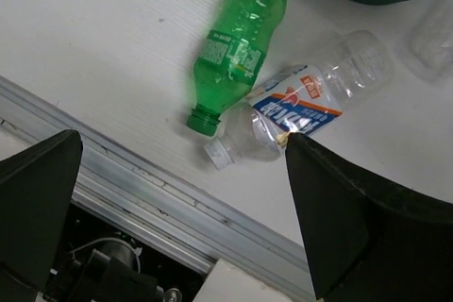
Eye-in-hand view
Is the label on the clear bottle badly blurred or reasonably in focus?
Reasonably in focus
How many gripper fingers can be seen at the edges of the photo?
Two gripper fingers can be seen.
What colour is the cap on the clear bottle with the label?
White
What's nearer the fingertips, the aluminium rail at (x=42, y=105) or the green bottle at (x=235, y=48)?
The green bottle
